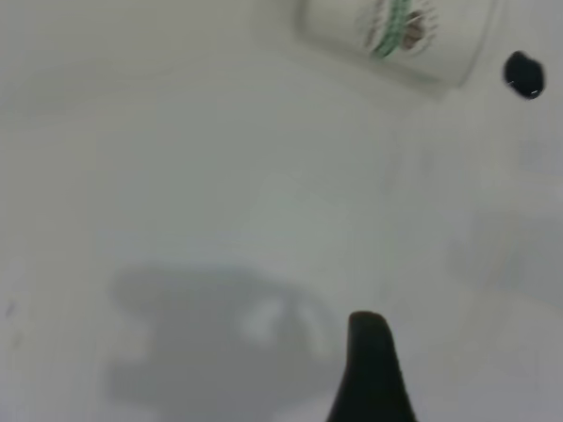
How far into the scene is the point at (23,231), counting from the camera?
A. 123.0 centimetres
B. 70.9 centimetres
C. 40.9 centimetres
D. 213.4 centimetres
C
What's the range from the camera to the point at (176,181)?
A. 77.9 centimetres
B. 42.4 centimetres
B
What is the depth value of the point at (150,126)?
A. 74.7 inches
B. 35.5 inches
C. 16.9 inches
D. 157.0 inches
C
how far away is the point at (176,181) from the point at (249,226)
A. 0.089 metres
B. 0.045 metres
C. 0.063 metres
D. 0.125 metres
C
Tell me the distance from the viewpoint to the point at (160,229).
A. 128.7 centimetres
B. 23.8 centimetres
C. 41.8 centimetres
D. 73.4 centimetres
C
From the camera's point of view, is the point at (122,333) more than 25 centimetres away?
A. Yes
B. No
A
